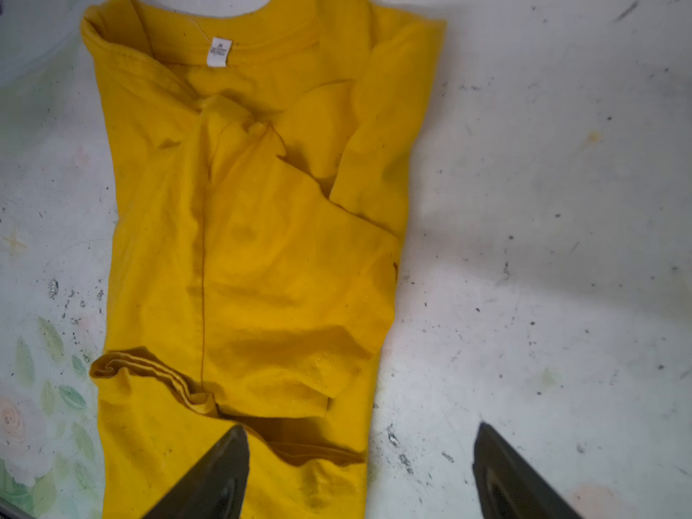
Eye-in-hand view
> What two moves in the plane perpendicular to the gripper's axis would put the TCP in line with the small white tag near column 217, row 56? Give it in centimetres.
Go 9 centimetres left and 12 centimetres up.
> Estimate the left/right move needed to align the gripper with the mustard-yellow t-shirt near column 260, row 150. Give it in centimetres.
From here, 6 centimetres left.
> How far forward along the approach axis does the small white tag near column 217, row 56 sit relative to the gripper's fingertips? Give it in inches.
I'd say 6 inches.
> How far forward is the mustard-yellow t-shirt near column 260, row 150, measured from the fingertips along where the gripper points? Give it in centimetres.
Close to 12 centimetres.
